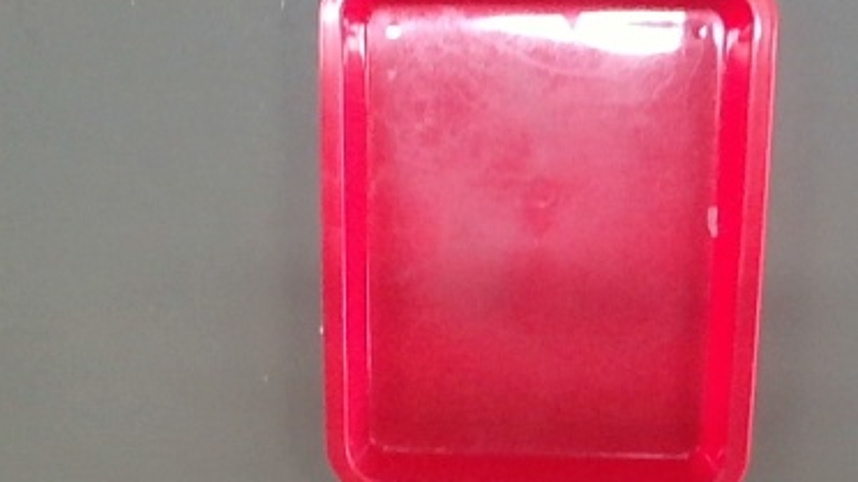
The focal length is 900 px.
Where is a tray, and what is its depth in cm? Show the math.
Position in the image: (547, 234)
Opposite edges: (321, 230), (764, 234)
Span in pixels = sqrt((764 - 321)**2 + (234 - 230)**2) = 443 px
Real span ~ 26.4 cm
Distance = focal length * real span / span in pixels = 900 * 26.4 / 443 = 53.6 cm
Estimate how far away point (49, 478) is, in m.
0.60
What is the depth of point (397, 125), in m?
0.55
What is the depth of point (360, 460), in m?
0.57
